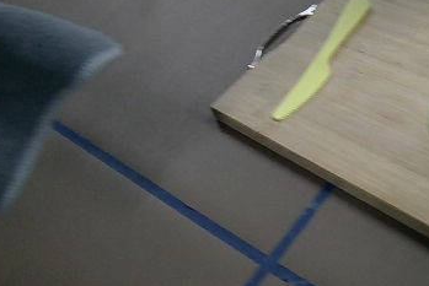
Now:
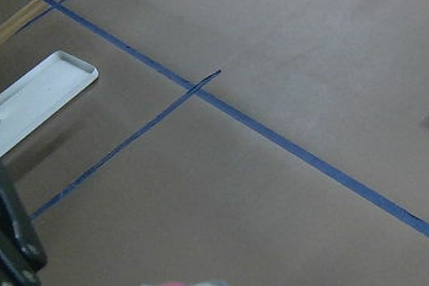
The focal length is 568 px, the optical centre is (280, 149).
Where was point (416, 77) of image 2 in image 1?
[208, 77]
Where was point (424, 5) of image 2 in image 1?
[224, 7]
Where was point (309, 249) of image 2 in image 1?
[94, 245]
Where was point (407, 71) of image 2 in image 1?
[201, 71]
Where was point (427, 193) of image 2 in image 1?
[202, 185]
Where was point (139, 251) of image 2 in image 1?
out of view
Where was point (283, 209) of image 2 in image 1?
[75, 209]
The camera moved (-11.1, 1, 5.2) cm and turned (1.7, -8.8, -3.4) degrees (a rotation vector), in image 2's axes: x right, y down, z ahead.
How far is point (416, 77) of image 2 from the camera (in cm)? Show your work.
In image 1: (208, 77)
Lens distortion: small
Corrected for the turn = (208, 77) rotated by (-1.7, 8.8, 3.4) degrees = (300, 93)
Parallax in x = 300 - 416 = -116 px
Pixels from centre = 300 - 280 = 20 px
Depth = (focal length * move right - pixels from centre * move ahead) / parallax = (568 * (-11.1) - 20 * 5.2) / (-116) = (-6304.8 - 104) / (-116) = -6408.8 / (-116) = 55.2 cm
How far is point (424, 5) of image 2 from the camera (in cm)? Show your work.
In image 1: (224, 7)
Lens distortion: small
Corrected for the turn = (224, 7) rotated by (-1.7, 8.8, 3.4) degrees = (319, 25)
Parallax in x = 319 - 424 = -105 px
Pixels from centre = 319 - 280 = 39 px
Depth = (focal length * move right - pixels from centre * move ahead) / parallax = (568 * (-11.1) - 39 * 5.2) / (-105) = (-6304.8 - 202.8) / (-105) = -6507.6 / (-105) = 62.0 cm
